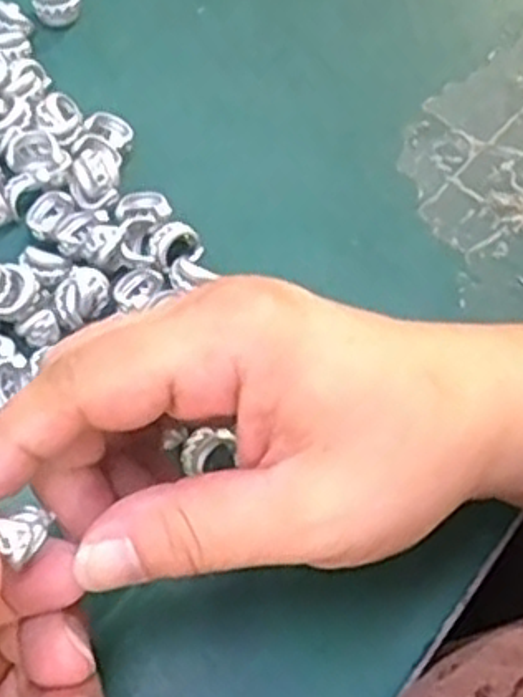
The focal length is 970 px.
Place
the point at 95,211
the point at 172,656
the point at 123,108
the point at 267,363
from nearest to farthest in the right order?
the point at 267,363
the point at 172,656
the point at 95,211
the point at 123,108

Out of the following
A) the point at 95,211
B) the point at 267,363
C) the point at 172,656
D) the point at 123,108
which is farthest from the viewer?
the point at 123,108

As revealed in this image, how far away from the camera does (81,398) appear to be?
0.21 m

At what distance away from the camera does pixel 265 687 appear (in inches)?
10.66

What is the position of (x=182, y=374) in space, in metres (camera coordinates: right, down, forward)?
(-0.017, 0.006, 0.208)

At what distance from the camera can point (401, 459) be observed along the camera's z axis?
8.39 inches

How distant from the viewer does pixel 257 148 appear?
0.35 m

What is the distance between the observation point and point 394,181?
0.34m

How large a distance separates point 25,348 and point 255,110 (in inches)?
4.93

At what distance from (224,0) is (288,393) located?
217 mm

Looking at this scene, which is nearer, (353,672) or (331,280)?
(353,672)

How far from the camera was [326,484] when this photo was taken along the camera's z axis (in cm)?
21.0

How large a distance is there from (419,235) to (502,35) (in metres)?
0.10

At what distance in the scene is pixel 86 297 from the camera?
0.982ft

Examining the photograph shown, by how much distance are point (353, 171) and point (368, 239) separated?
0.03 m

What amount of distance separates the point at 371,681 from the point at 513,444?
0.09 metres

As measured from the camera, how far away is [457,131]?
35.1 centimetres

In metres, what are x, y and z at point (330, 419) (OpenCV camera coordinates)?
(0.014, 0.015, 0.208)

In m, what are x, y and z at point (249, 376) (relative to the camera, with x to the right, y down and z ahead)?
(-0.003, 0.006, 0.208)

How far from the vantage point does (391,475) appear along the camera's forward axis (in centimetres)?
21.2

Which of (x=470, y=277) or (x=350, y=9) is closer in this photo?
(x=470, y=277)

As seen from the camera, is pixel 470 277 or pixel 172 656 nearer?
pixel 172 656

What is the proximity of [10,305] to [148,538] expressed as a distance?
116mm
